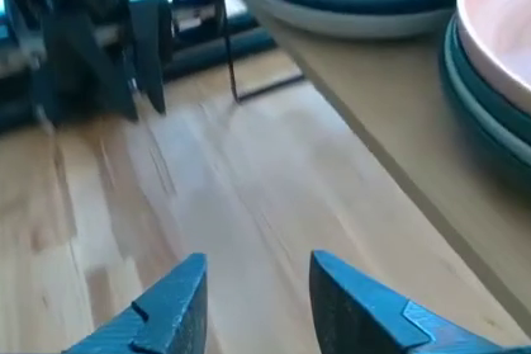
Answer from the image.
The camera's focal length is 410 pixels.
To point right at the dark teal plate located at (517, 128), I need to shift 10.2 cm to the right and 2.6 cm up.
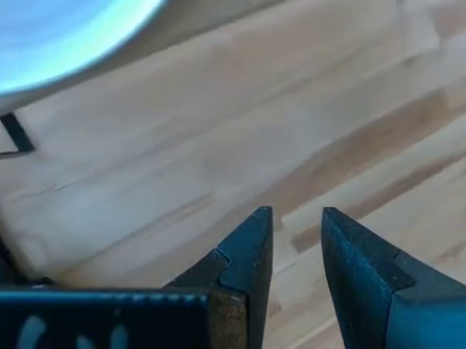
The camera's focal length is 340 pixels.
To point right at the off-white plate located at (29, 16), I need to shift 12.1 cm to the left and 6.7 cm up.
